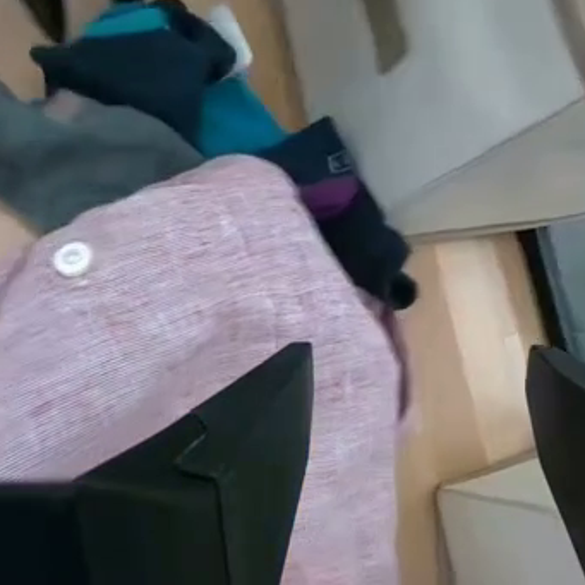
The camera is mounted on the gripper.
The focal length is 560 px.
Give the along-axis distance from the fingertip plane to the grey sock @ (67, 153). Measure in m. Approximately 0.164 m.
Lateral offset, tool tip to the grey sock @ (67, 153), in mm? Estimate: 153 mm left.
